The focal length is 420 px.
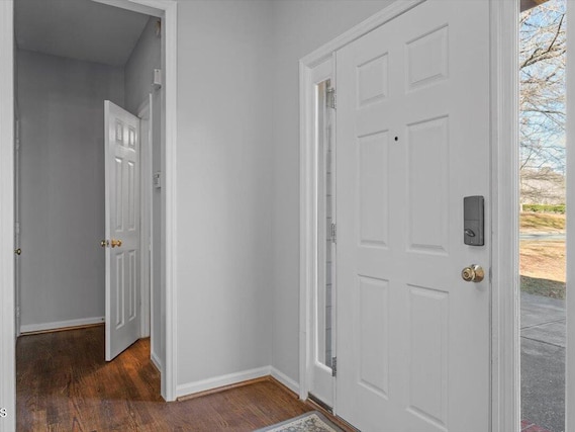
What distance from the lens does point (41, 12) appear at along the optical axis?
342 cm

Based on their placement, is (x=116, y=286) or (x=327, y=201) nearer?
(x=327, y=201)

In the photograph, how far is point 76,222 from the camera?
438 centimetres

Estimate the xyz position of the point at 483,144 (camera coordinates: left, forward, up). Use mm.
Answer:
(-702, 1499, 257)

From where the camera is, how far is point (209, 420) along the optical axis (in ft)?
7.60

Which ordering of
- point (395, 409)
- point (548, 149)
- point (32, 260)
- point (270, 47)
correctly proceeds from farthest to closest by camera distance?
1. point (32, 260)
2. point (270, 47)
3. point (395, 409)
4. point (548, 149)

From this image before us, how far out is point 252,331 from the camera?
286cm

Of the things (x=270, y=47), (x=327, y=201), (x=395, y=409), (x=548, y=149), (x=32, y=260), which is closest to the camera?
(x=548, y=149)

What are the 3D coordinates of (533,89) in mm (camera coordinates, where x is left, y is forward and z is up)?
(-832, 1415, 428)

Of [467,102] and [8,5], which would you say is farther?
[8,5]

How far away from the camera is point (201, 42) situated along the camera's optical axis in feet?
8.78

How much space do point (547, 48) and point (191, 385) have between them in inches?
98.5

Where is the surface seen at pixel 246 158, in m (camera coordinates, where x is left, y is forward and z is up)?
(0.28, 2.84, 0.39)

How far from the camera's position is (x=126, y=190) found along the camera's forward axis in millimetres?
3570

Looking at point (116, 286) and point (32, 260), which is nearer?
point (116, 286)

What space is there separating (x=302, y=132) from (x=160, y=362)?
1.93m

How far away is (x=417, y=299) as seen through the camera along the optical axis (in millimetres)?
1780

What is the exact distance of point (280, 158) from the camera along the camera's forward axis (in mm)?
2849

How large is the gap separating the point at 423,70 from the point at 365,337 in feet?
4.13

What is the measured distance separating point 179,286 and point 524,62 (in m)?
2.13

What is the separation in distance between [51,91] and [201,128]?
2504mm

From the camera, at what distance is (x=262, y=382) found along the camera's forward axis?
2.82 m

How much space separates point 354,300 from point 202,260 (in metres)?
1.05
